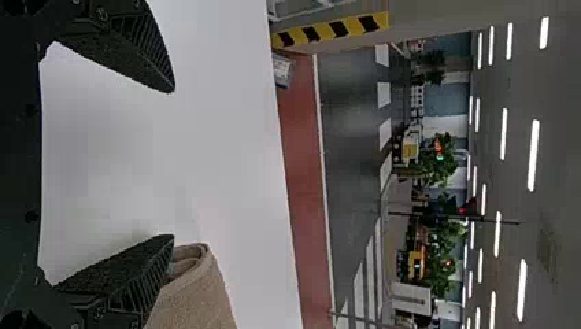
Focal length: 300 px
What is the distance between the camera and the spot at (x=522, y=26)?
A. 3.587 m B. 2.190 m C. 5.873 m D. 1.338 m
C

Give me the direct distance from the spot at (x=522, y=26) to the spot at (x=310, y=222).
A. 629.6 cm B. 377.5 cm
A

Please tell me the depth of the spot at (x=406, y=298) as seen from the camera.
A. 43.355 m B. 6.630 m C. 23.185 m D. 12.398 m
B

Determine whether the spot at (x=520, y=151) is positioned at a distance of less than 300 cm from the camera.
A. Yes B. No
B

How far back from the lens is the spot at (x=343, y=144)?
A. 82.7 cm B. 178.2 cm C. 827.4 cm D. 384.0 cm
D

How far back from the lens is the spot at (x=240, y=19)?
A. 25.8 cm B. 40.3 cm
B

